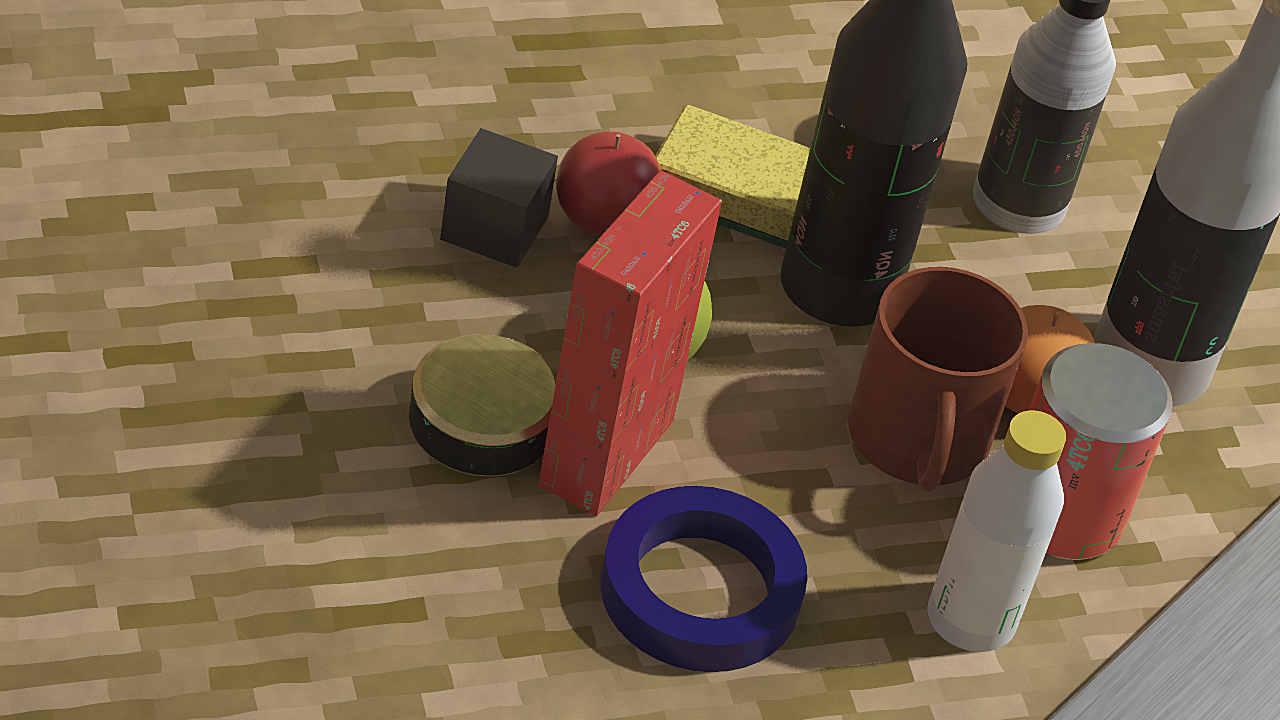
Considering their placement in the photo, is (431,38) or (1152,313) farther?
(431,38)

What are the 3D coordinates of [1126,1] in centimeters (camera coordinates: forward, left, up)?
(200.6, -34.0, 25.0)

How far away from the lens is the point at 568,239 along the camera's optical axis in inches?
69.56

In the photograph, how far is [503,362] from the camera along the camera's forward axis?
1.640m

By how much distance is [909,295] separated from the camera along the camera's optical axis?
166.4cm

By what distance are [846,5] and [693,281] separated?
0.452 metres

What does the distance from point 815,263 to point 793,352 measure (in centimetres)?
5.5

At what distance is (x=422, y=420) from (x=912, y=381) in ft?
0.906

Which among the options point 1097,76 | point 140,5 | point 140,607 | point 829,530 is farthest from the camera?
point 140,5

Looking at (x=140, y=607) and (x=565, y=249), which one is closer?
(x=140, y=607)

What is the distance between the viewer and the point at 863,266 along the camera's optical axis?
1.711 metres

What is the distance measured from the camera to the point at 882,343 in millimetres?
1622

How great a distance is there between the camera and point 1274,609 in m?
1.623

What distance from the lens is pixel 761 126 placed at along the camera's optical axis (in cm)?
186.3

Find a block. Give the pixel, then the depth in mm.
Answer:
[498,197], 1710 mm

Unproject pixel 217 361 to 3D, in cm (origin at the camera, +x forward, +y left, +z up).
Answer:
(165.8, 24.4, -0.1)

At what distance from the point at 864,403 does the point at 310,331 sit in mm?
326

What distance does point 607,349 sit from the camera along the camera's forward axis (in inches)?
60.07
